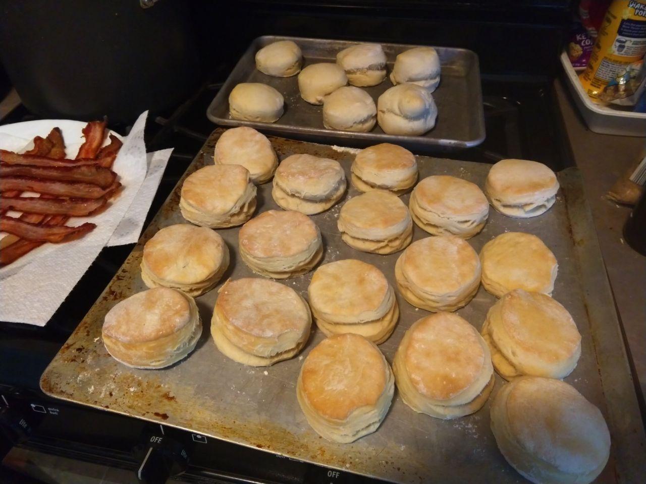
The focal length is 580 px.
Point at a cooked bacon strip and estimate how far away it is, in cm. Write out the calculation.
Pixel: (92, 139)
Opposite edges: (84, 157), (100, 121)
Size in pixels = √((100 - 84)² + (157 - 121)²) = 39 px
True size ≈ 4.1 cm
Distance = focal length · true size / size in pixels = 580 · 4.1 / 39 = 61.0 cm
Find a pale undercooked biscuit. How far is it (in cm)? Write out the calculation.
Pixel: (345, 387)
Opposite edges: (341, 442), (348, 333)
Size in pixels = √((348 - 341)² + (442 - 333)²) = 109 px
True size ≈ 8.1 cm
Distance = focal length · true size / size in pixels = 580 · 8.1 / 109 = 43.1 cm
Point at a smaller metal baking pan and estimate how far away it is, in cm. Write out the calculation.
Pixel: (309, 117)
Opposite edges: (220, 89), (482, 107)
Size in pixels = √((482 - 220)² + (107 - 89)²) = 263 px
True size ≈ 30.7 cm
Distance = focal length · true size / size in pixels = 580 · 30.7 / 263 = 67.7 cm
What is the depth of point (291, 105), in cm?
69.9
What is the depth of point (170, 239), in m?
0.509
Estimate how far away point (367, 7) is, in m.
0.687
